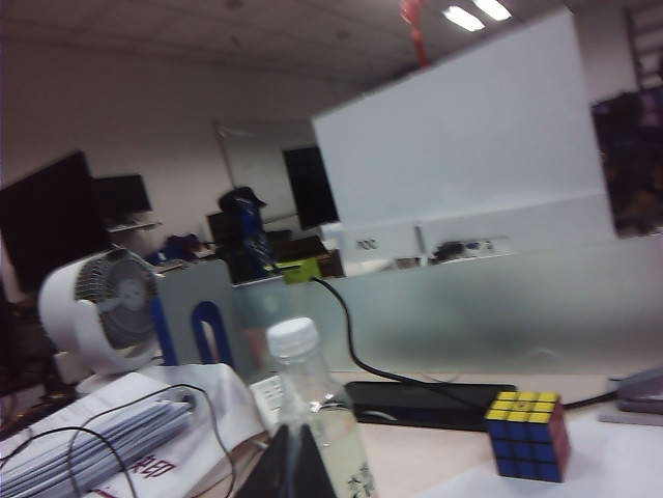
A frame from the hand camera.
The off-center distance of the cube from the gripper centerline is 18 cm right.
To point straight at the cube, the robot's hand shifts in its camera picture down.
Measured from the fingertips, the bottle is 30 cm away.
